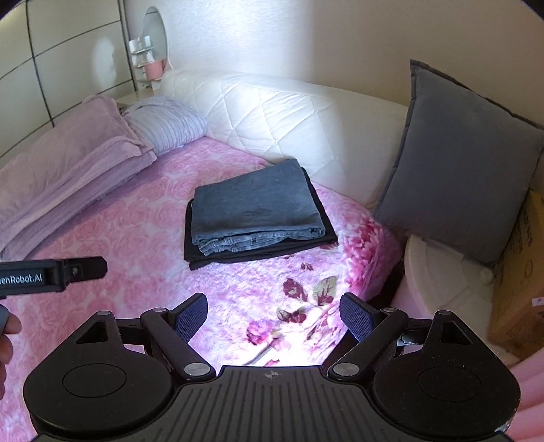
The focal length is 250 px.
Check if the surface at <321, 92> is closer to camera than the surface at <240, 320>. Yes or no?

no

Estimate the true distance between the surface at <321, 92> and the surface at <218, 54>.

0.701 m

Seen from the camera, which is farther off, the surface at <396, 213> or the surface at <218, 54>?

the surface at <218, 54>

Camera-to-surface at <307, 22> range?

0.654 m

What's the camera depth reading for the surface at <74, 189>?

0.667 m

